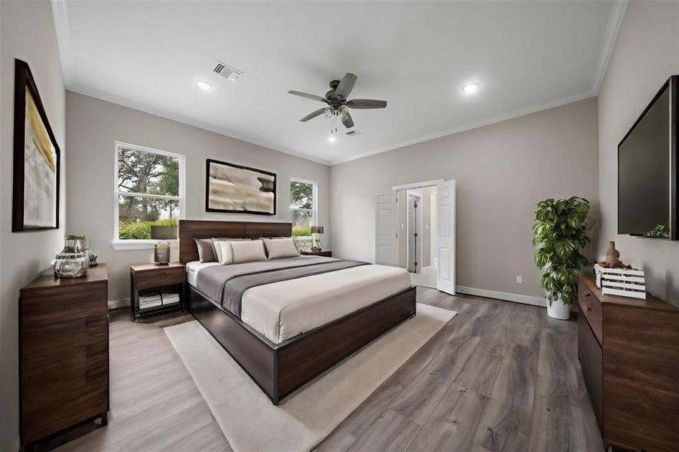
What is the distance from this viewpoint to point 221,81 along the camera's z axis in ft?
10.1

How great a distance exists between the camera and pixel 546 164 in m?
3.67

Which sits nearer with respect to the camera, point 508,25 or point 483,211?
point 508,25

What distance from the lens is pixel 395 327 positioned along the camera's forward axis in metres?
2.94

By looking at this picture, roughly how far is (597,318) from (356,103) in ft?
9.01

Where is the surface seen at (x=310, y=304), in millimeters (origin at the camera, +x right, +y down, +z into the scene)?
(-234, 627, 1972)

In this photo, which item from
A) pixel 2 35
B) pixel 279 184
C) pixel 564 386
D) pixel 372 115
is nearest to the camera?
pixel 2 35

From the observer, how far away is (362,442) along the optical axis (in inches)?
55.7

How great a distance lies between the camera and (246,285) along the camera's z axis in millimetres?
2301

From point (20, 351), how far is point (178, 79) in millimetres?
3036

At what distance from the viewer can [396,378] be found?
201cm

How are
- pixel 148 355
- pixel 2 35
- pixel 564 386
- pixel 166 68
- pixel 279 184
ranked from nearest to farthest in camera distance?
1. pixel 2 35
2. pixel 564 386
3. pixel 148 355
4. pixel 166 68
5. pixel 279 184

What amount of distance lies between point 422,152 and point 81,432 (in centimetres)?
547

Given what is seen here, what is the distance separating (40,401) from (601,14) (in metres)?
4.76

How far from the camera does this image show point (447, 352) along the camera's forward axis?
95.3 inches

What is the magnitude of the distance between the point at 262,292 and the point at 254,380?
2.16 ft

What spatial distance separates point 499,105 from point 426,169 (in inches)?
60.9

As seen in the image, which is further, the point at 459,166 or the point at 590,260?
the point at 459,166

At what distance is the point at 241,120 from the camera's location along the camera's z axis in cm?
418

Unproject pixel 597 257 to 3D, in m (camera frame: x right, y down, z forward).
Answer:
(3.29, 0.40, 3.16)

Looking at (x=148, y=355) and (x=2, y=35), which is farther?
(x=148, y=355)

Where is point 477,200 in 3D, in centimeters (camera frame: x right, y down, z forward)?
(239, -45, 429)

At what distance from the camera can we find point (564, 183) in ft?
11.6
